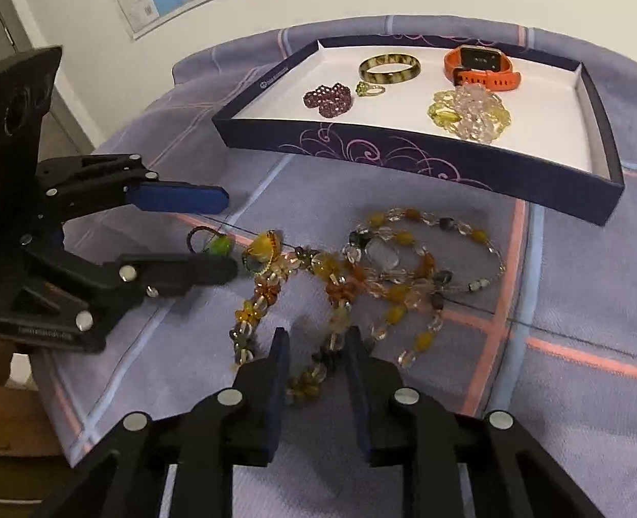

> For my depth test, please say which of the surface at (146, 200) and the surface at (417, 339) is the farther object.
The surface at (146, 200)
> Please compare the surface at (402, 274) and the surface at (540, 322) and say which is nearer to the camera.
The surface at (540, 322)
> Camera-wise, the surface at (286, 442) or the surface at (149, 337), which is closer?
The surface at (286, 442)
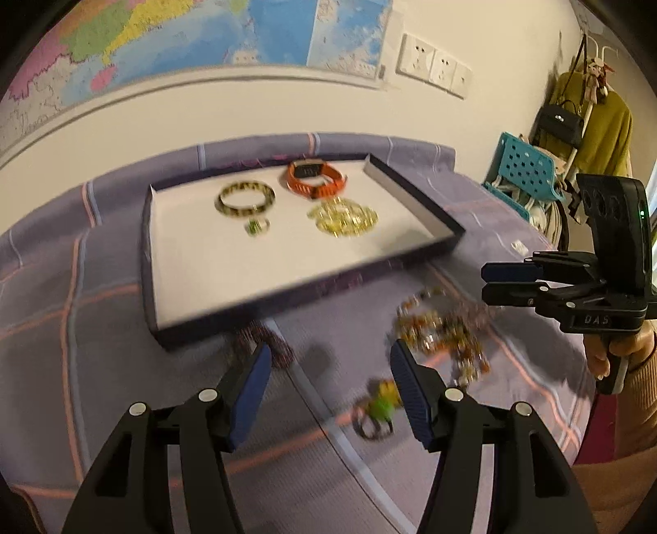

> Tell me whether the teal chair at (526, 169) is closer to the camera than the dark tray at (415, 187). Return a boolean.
False
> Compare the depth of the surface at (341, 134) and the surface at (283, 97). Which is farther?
The surface at (341, 134)
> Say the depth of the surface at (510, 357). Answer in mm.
About 178 millimetres
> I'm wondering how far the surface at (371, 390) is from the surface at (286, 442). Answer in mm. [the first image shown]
About 53 millimetres
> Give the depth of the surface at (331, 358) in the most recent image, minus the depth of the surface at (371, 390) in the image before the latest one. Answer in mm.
78 millimetres
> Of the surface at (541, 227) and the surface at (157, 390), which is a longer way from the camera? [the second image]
The surface at (541, 227)
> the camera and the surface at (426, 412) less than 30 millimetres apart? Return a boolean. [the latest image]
False
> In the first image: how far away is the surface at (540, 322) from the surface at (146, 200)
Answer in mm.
About 210 millimetres
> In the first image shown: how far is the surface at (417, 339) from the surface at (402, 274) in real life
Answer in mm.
About 33 millimetres
